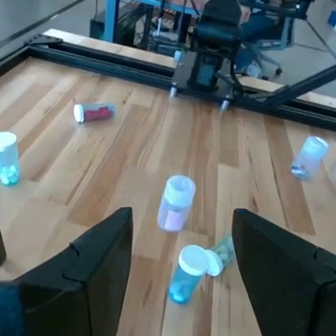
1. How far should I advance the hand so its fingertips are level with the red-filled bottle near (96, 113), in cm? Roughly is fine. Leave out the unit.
40
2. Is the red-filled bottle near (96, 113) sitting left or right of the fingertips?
left
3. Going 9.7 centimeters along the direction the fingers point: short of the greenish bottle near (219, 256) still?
Yes.
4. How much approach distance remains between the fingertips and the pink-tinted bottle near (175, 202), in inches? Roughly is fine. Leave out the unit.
8
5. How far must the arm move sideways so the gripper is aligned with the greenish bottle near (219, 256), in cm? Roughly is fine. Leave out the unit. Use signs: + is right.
5
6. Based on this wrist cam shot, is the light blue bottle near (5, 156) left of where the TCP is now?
Yes.
